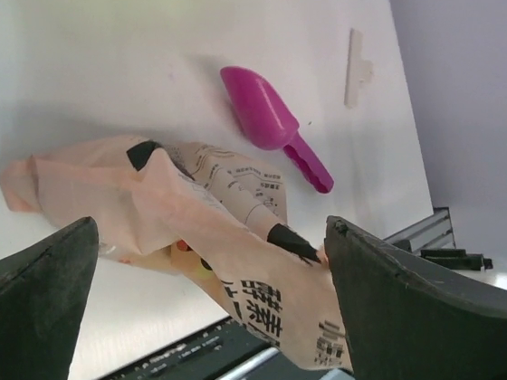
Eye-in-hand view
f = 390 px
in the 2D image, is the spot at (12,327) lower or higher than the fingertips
lower
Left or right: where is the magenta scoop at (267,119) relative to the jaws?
right
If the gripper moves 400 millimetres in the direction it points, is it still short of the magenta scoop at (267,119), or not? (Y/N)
N
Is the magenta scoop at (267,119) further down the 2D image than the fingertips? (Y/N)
N
